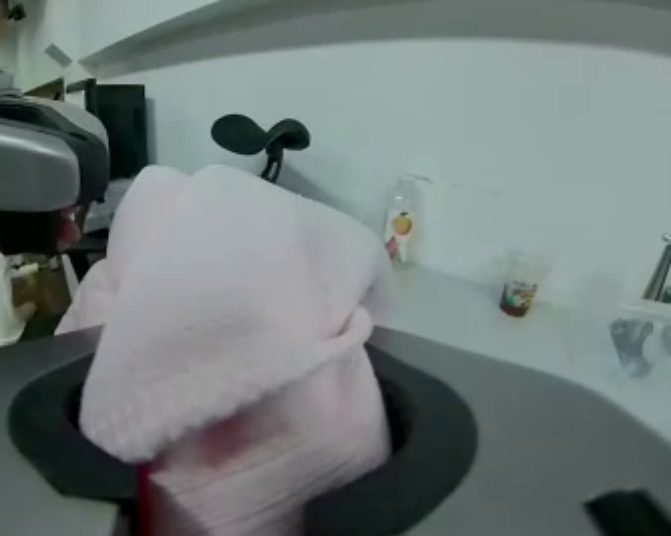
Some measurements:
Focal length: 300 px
Relative to the camera, point (430, 49) sits at a depth of 59.6 cm.
Point (276, 41) is at a depth of 75.0 cm.
Comparing point (189, 87) with point (165, 123), the nearer to the camera is point (189, 87).
